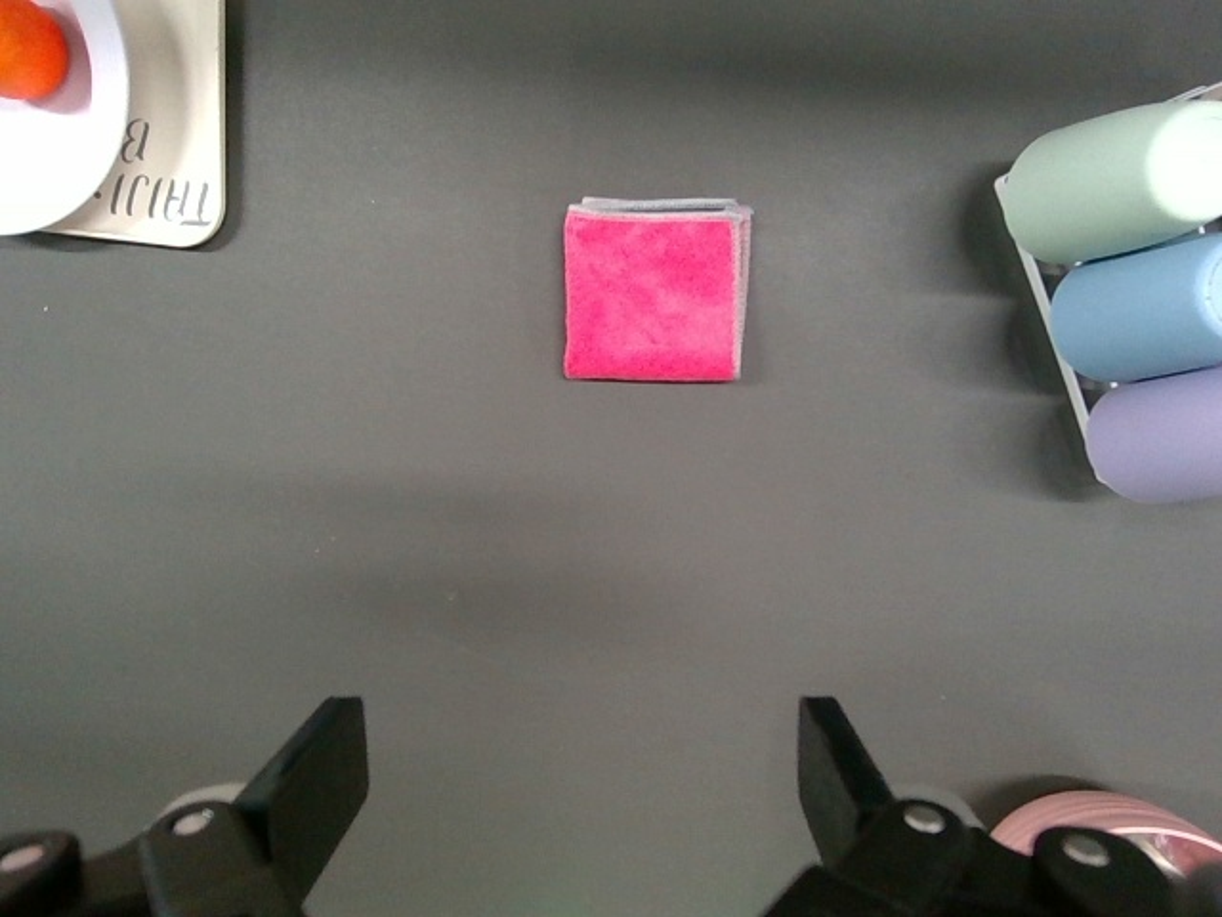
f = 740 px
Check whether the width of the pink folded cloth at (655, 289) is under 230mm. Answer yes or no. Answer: Yes
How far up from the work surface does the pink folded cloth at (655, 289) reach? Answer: Approximately 18mm
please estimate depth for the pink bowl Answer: Approximately 514mm
